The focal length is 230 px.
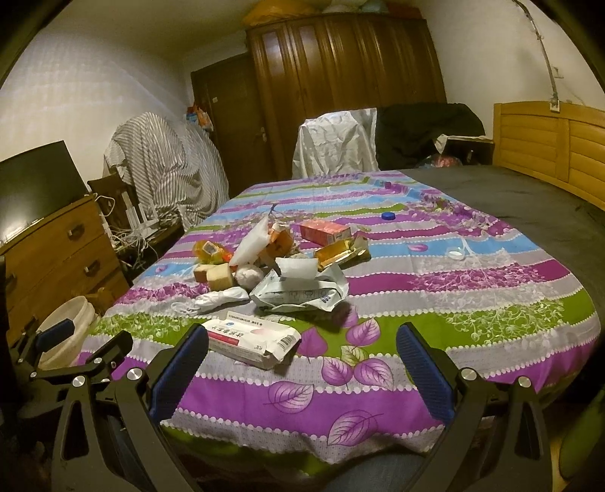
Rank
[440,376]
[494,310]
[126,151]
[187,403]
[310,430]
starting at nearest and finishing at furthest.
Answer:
[440,376]
[310,430]
[187,403]
[494,310]
[126,151]

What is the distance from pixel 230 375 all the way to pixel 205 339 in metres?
0.14

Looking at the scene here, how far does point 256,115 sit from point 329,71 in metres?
1.03

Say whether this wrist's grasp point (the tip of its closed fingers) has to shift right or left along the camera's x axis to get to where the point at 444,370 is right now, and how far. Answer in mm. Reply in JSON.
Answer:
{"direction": "right", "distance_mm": 53}

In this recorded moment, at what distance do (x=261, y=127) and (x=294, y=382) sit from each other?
279.5cm

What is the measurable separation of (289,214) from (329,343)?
567 mm

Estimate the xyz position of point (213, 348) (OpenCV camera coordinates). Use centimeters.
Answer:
(-10.8, 10.9, 25.3)

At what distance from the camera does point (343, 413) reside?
17.3cm

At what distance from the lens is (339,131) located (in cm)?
155.2

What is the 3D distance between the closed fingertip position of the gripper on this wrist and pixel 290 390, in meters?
0.11

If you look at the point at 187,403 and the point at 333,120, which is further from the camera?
the point at 333,120

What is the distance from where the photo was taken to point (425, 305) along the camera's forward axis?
271mm

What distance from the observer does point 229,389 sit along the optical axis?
0.665 ft

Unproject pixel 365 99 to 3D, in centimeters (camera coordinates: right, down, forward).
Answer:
(61.2, -153.1, 180.0)

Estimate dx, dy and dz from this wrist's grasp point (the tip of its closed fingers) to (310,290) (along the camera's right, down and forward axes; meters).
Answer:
(0.009, 0.004, 0.160)

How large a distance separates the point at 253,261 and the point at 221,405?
9.43 inches

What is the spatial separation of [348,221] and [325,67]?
2050 millimetres

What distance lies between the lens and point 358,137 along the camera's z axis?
1548 mm

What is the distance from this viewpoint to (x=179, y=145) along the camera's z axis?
1.50 m

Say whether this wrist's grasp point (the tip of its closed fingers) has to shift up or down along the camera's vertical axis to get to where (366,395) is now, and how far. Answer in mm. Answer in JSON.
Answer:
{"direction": "down", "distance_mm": 89}

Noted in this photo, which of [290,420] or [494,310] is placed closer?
[290,420]

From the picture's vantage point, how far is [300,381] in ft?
0.67

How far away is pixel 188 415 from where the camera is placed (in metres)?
0.18

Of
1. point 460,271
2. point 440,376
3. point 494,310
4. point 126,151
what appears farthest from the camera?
point 126,151

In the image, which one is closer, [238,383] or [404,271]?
[238,383]

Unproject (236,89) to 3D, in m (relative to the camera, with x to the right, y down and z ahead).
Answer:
(-0.797, -2.029, 2.182)

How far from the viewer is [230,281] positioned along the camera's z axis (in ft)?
1.18
